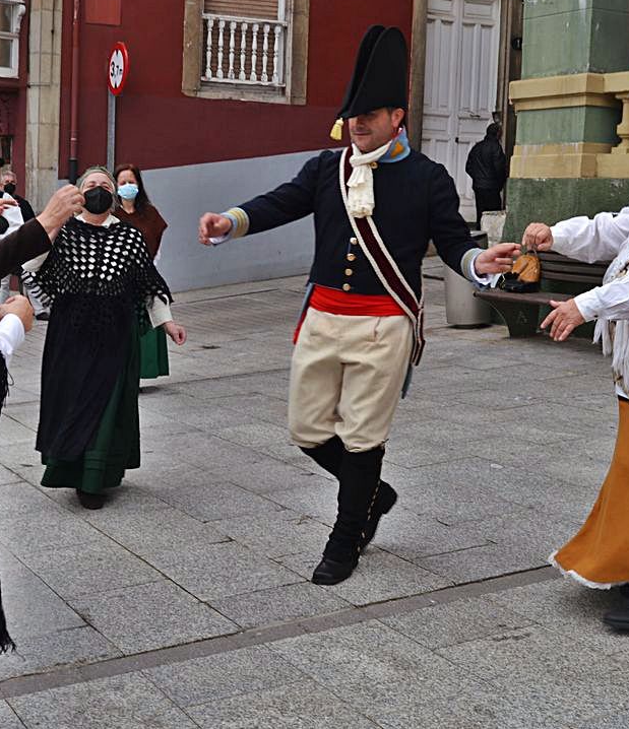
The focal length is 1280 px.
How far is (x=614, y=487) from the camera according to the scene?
464cm

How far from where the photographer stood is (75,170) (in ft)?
53.8

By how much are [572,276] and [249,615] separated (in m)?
7.09

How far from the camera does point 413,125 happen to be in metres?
18.2

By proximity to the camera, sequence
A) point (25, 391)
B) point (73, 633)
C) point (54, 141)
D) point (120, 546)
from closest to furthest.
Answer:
1. point (73, 633)
2. point (120, 546)
3. point (25, 391)
4. point (54, 141)

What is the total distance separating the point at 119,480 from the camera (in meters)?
6.28

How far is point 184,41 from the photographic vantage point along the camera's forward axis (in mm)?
16832

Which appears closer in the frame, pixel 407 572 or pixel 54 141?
pixel 407 572

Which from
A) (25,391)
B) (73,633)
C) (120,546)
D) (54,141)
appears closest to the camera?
(73,633)

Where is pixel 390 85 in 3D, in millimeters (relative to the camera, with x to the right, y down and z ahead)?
(300, -1098, 5016)

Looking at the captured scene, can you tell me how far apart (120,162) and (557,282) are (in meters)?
7.18

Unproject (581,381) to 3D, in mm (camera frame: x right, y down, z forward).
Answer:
(2005, 125, 9637)

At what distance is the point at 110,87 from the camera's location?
1634cm

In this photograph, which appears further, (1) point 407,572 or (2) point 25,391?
(2) point 25,391

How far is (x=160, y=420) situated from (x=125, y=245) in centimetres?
246

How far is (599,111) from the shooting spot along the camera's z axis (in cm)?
1120

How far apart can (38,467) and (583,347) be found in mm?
5643

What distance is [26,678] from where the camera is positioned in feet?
13.4

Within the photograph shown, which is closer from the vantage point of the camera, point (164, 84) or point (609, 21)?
point (609, 21)

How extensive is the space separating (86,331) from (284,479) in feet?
4.37

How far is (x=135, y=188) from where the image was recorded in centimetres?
891

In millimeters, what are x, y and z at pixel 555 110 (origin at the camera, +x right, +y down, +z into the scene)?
(2149, -2273, 11415)

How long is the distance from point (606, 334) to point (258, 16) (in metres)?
13.4
